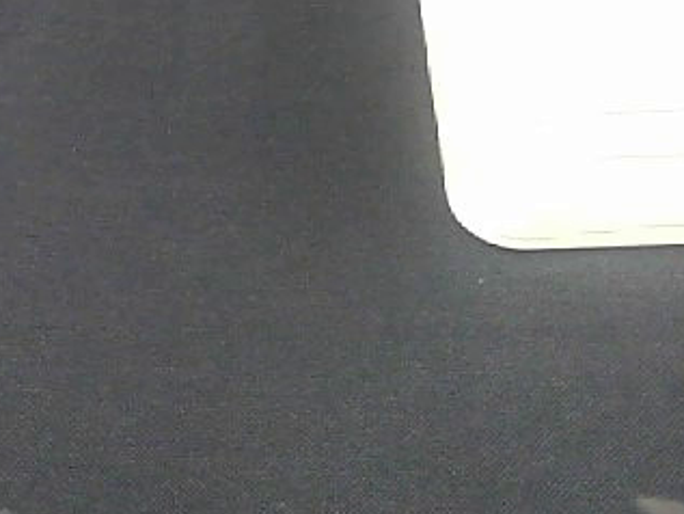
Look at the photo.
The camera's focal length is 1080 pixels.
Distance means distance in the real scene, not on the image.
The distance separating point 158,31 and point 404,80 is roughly 13.5 centimeters.
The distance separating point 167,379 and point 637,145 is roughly 20.5 centimeters.
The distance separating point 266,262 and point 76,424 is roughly 11.0 centimeters.
